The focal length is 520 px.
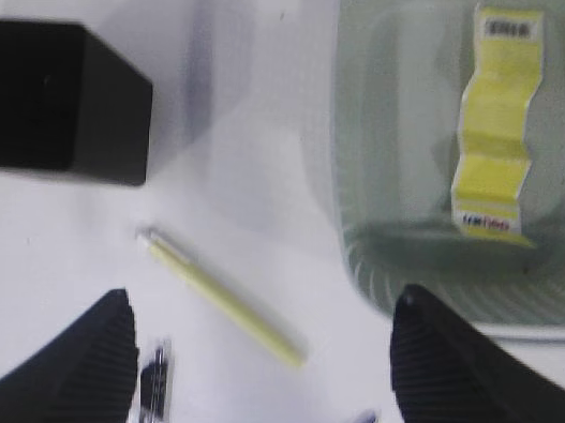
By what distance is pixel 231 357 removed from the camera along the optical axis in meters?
0.326

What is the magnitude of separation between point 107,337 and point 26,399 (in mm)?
23

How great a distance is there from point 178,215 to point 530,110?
221mm

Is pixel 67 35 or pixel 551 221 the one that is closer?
pixel 67 35

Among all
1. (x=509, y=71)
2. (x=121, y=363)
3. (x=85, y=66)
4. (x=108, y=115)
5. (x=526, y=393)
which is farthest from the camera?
(x=509, y=71)

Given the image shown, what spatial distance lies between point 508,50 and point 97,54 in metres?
0.230

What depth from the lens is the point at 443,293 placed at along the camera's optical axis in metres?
0.293

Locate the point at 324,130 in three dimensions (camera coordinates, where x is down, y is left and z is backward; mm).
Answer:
(-51, -26, -328)

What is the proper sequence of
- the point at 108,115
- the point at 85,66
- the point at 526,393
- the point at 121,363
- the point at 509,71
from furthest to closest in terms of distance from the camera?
the point at 509,71 > the point at 108,115 > the point at 85,66 > the point at 121,363 > the point at 526,393

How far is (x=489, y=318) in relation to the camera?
0.874ft

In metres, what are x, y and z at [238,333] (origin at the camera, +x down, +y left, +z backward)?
(0.075, 0.027, -0.327)

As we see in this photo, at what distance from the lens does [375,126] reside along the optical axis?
322 millimetres

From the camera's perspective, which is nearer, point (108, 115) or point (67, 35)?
point (67, 35)

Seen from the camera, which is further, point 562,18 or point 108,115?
point 562,18

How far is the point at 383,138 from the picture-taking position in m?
0.322

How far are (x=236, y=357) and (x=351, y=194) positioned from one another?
0.401 ft

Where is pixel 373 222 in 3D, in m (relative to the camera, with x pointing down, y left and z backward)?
(0.006, -0.055, -0.321)

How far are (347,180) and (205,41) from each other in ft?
0.424

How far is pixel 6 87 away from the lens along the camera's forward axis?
0.263m

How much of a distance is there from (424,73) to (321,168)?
0.085 m

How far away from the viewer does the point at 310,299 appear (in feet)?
1.064

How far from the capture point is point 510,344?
31.5 cm

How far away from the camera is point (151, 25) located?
34.1 cm
